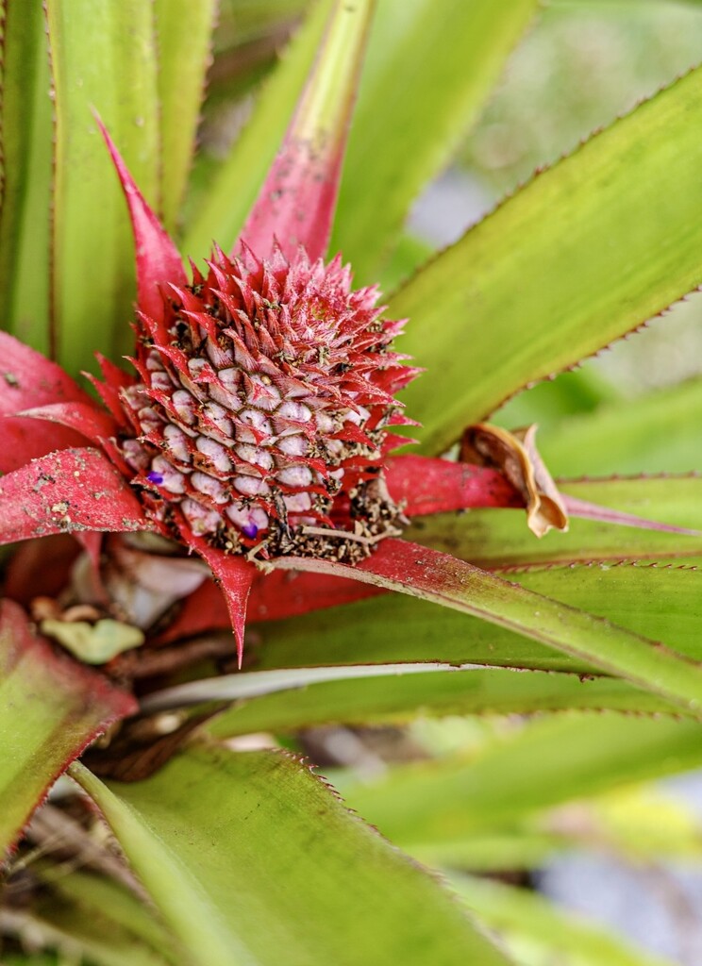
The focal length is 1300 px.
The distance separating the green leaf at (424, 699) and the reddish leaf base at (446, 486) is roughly 3.2 in.
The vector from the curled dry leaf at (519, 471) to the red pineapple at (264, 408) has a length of 3.2 in.
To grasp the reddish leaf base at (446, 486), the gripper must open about 0.6 in.
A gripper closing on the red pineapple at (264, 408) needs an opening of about 3.2 in.
